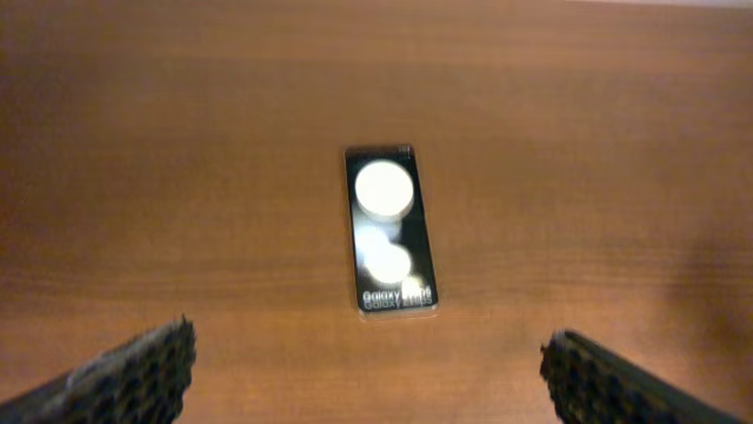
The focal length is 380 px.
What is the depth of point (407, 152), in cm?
38.5
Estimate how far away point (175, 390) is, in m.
0.088
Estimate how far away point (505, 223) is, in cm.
37.0
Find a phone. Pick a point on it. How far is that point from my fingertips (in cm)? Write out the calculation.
Where the fingertips would meet: pixel (373, 348), depth ≈ 9.5 cm
Phone: pixel (395, 283), depth ≈ 33.1 cm
Ahead = object depth - fingertip depth = 33.1 - 9.5 = 23.6 cm
Right of the fingertips ≈ 1.7 cm
Down from the fingertips ≈ 2.7 cm
Total distance = sqrt(ahead^2 + right^2 + down^2) = sqrt(23.6^2 + 1.7^2 + 2.7^2) = 23.8 cm
